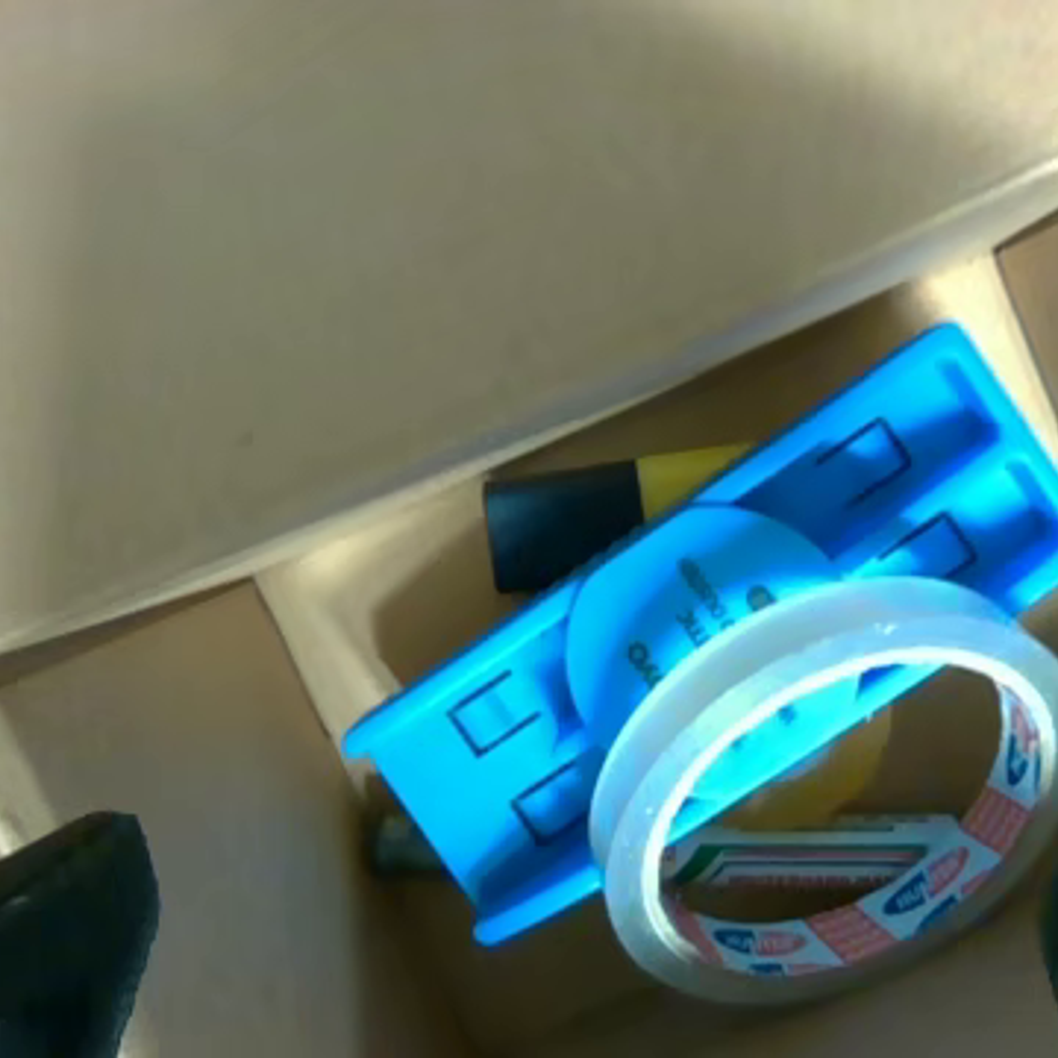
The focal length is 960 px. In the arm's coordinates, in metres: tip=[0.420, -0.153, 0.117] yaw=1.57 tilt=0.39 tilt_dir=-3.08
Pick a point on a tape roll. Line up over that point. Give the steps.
Tape roll: at (859, 627)
Where the gripper would land: (595, 686)
Offset right in the picture: about 0.042 m
Offset up in the picture: about 0.015 m
Picture right, in the arm's axes = (cos(yaw), sin(yaw)) = (cos(1.57), sin(1.57)) = (0.001, 1.000)
Picture up, in the arm's axes = (-sin(yaw), cos(yaw)) = (-1.000, 0.001)
Move = offset right * picture right + offset up * picture up = 0.042 * (0.001, 1.000) + 0.015 * (-1.000, 0.001) = (-0.015, 0.042) m
Target = tip + move = (0.420, -0.153) + (-0.015, 0.042) = (0.405, -0.111) m
Length of the move = sqrt((-0.015)^2 + 0.042^2) = 0.045 m
Already lined up (within 0.02 m)? 0.045 >= 0.02, so no
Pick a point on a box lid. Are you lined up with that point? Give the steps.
Box lid: at (260, 251)
Where the gripper would land: (595, 686)
Offset right in the picture: about -0.043 m
Offset up in the picture: about 0.068 m
Picture right, in the arm's axes = (cos(yaw), sin(yaw)) = (cos(1.57), sin(1.57)) = (0.001, 1.000)
Picture up, in the arm's axes = (-sin(yaw), cos(yaw)) = (-1.000, 0.001)
Move = offset right * picture right + offset up * picture up = -0.043 * (0.001, 1.000) + 0.068 * (-1.000, 0.001) = (-0.068, -0.043) m
Target = tip + move = (0.420, -0.153) + (-0.068, -0.043) = (0.352, -0.196) m
Length of the move = sqrt((-0.068)^2 + (-0.043)^2) = 0.080 m
Lined up (within 0.02 m)? 0.080 >= 0.02, so no
